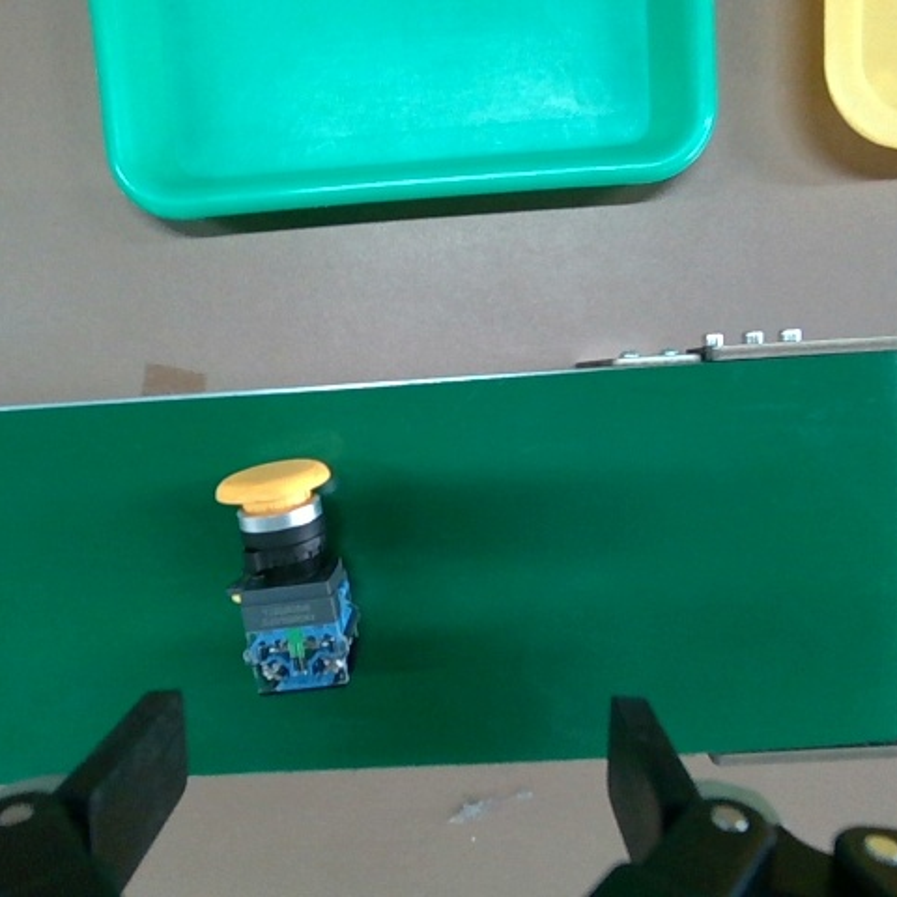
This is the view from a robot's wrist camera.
- Between the green tray located at 242,103 and the image centre, which has the smaller pixel x-coordinate, the object or the centre?
(A) the object (B) the centre
- A
- Should the camera swing left or right to carry the green tray located at 242,103 away from the centre of the view?
(A) left (B) right
- B
- To approach the yellow-orange cap located at 279,486 from its side facing toward the gripper, should you come in from the left or right, in the camera's view?
(A) right (B) left
- A
